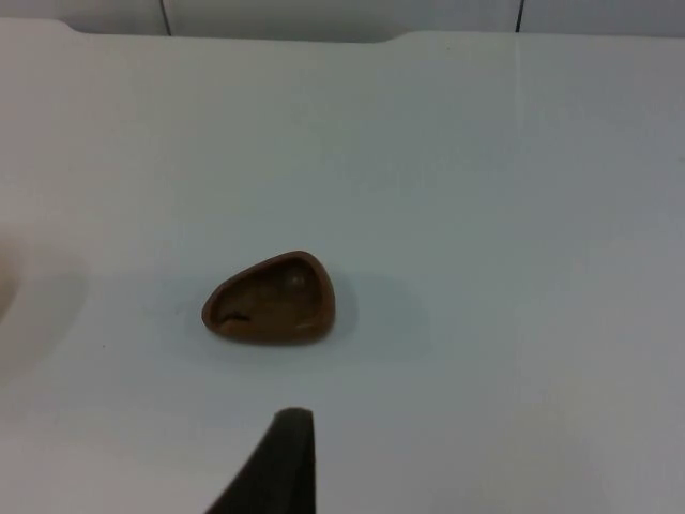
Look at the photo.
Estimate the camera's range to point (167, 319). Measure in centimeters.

47.9

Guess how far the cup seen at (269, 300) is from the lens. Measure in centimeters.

47.4

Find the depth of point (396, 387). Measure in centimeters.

43.5

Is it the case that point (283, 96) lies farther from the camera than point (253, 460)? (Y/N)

Y

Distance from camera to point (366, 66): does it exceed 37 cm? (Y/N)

Y

